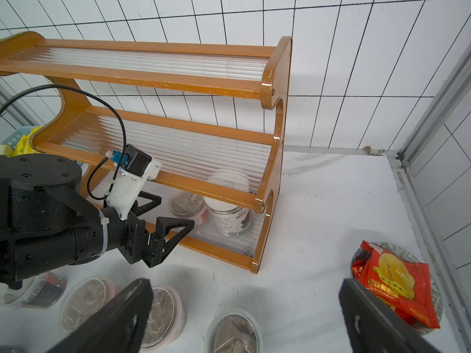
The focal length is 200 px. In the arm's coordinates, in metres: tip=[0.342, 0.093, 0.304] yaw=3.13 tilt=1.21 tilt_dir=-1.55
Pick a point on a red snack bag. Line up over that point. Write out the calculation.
Red snack bag: pixel (397, 281)
Going straight down, the gripper lands at: (258, 340)
Gap right in the image ~ 0.204 m
Gap up in the image ~ 0.064 m
Image right, in the arm's axes = (cos(yaw), sin(yaw)) = (cos(3.13), sin(3.13)) = (-1.000, 0.012)
Image up, in the arm's axes = (-sin(yaw), cos(yaw)) = (-0.012, -1.000)
Move = gap right * image right + gap up * image up = 0.204 * (-1.000, 0.012) + 0.064 * (-0.012, -1.000) = (-0.205, -0.062) m
New position = tip + move = (0.342, 0.093) + (-0.205, -0.062) = (0.137, 0.031) m
Distance to move = sqrt((-0.205)**2 + (-0.062)**2) = 0.214 m
Already lined up (within 0.02 m)? 0.214 >= 0.02, so no
